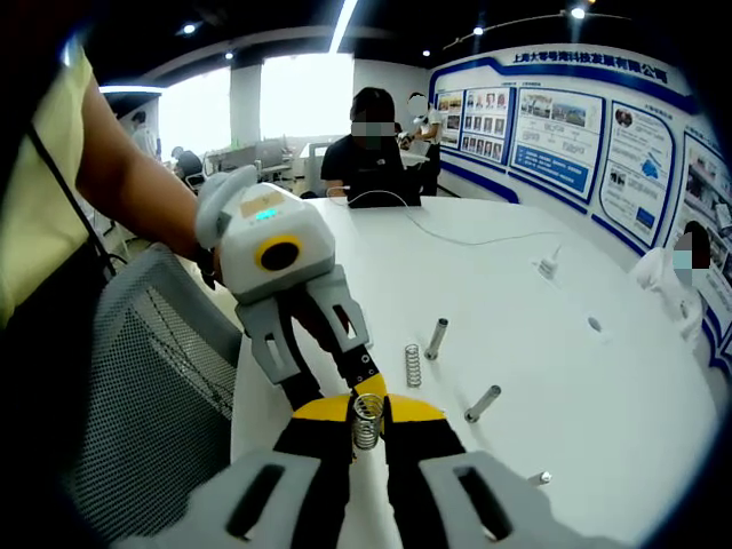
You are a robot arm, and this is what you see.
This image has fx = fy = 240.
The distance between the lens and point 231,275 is 0.125 meters.
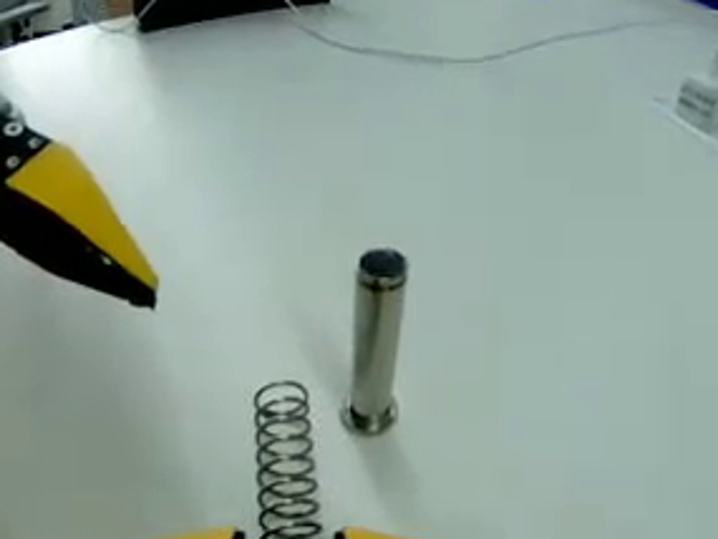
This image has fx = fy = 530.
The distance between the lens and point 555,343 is 0.179 meters.
